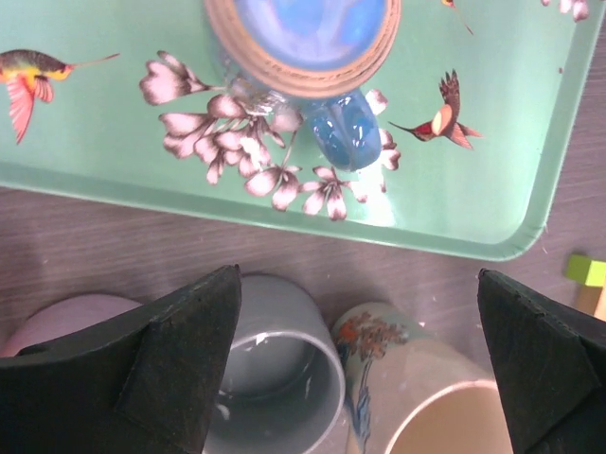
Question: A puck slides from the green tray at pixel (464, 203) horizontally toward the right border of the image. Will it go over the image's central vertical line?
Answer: No

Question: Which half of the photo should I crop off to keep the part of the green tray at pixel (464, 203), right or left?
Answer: Left

